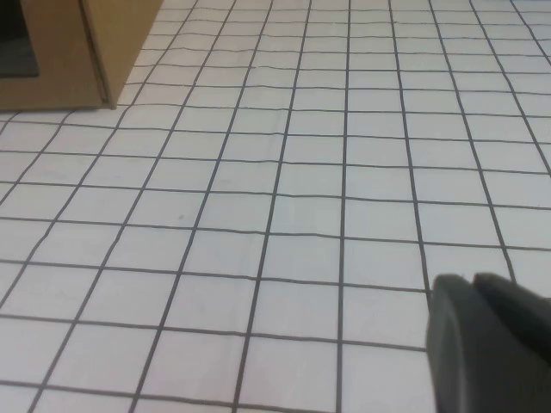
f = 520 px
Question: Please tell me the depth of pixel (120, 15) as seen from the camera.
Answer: ~47.0 centimeters

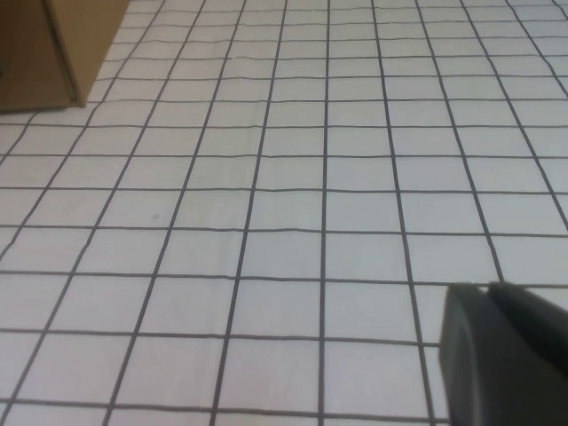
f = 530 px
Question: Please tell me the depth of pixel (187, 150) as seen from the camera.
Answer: ~39.2 centimeters

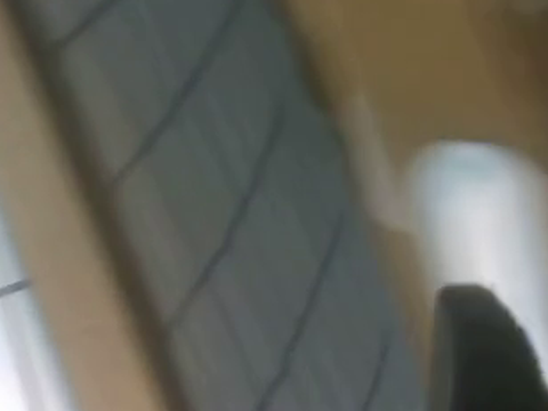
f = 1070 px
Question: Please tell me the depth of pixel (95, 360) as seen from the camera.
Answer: ~29.9 centimeters

